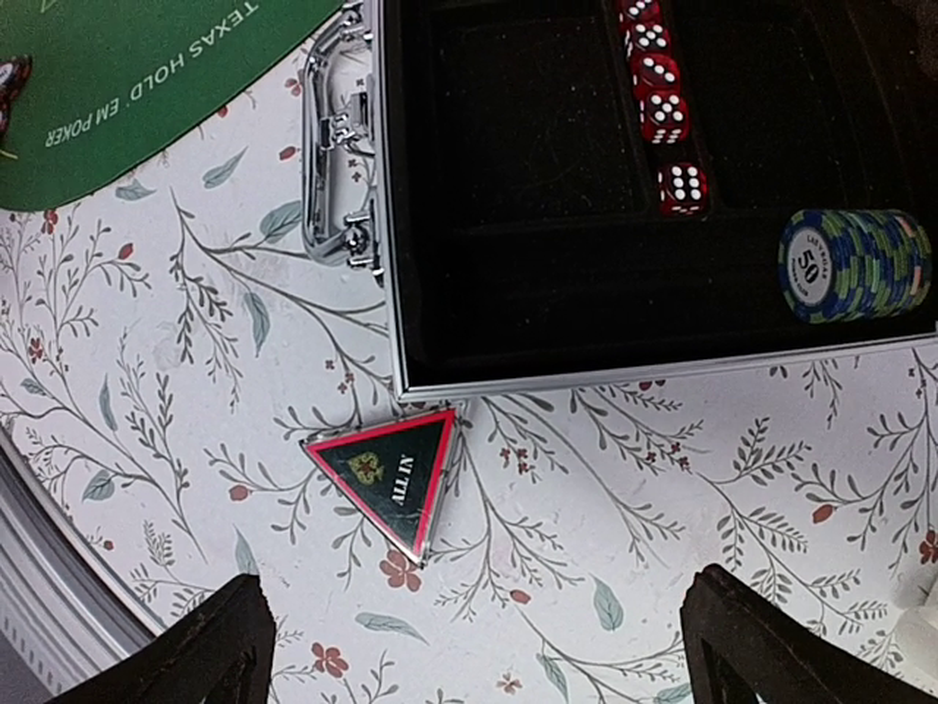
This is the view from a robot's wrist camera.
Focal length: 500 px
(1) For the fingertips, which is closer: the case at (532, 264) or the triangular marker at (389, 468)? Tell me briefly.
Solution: Nearer: the triangular marker
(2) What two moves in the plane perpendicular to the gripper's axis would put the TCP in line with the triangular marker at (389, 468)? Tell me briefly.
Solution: Move 3.1 cm left and 2.7 cm down.
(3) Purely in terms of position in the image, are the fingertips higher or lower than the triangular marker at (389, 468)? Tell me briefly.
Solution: In the image, the fingertips appear lower than the triangular marker at (389, 468).
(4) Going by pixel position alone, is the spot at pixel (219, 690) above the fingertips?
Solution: No.
